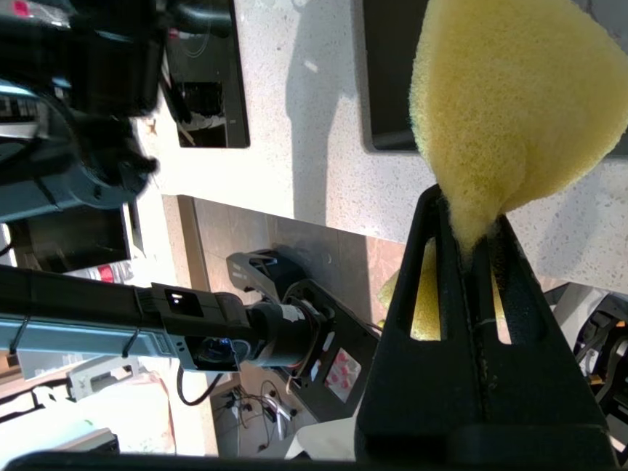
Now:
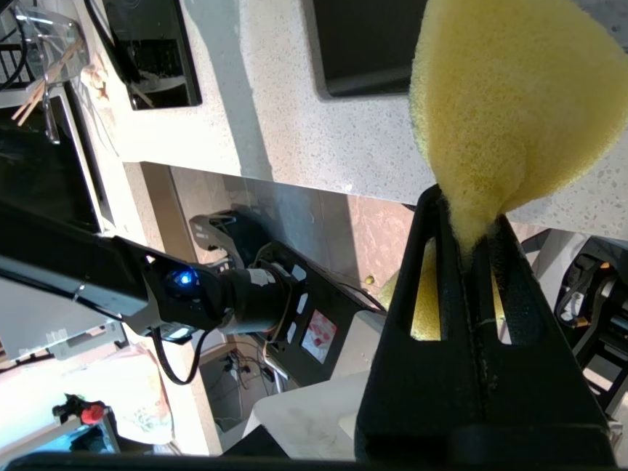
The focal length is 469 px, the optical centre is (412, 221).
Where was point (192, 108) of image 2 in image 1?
[239, 150]
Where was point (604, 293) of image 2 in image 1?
[619, 351]
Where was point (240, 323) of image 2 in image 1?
[270, 355]
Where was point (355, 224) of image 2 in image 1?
[371, 267]
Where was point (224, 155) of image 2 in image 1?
[265, 195]
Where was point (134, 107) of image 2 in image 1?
[182, 144]
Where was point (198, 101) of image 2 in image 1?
[246, 144]
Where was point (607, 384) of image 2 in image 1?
[620, 446]
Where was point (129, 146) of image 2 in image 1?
[171, 179]
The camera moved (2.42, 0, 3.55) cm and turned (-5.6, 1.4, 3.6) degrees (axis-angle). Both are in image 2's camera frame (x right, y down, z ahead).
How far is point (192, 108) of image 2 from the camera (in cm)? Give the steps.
Match in image 1: (239, 150)
Lens distortion: small
Corrected for the turn = (239, 150) rotated by (5.6, -1.4, -3.6) degrees = (217, 113)
Parallax in x = 217 - 192 = 25 px
Pixels from centre = 217 - 412 = -195 px
Depth = (focal length * move right - pixels from centre * move ahead) / parallax = (469 * 2.42 - (-195) * 3.55) / 25 = (1134.98 - (-692.25)) / 25 = 1827.23 / 25 = 73.1 cm
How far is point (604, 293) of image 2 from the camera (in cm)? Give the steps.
Match in image 1: (619, 351)
Lens distortion: small
Corrected for the turn = (619, 351) rotated by (5.6, -1.4, -3.6) degrees = (607, 289)
Parallax in y = 289 - 293 = -4 px, too small to triangulate
Estimated depth ≈ 104.0 cm
